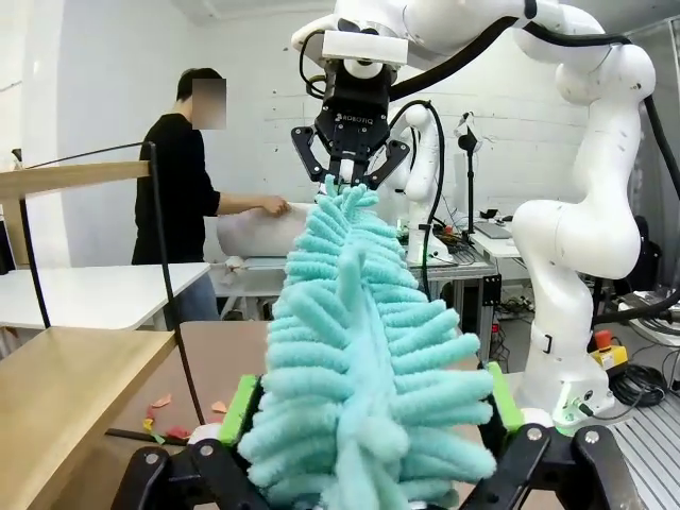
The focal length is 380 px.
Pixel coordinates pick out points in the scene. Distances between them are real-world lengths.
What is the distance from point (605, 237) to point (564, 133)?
338.5 cm

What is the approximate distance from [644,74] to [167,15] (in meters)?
3.076

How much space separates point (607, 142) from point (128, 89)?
2425mm

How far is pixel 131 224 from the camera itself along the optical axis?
6.636 feet

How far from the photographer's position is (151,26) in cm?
203.1

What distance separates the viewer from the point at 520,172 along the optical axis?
3.174 m

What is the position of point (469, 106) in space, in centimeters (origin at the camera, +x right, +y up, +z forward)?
(105.8, 146.5, 302.1)

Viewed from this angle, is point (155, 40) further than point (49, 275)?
Yes

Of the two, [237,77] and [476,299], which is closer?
[476,299]

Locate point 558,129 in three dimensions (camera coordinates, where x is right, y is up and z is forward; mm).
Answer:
(1991, 1377, 3079)

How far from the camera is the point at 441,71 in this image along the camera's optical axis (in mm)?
384

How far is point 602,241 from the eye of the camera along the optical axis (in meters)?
0.468

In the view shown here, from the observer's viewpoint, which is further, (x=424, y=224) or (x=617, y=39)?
(x=424, y=224)

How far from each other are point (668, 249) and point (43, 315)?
3689 millimetres

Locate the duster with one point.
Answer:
(361, 352)

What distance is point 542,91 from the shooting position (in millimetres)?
2987

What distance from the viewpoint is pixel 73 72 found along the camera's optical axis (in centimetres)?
133.8

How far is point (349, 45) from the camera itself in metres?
0.288
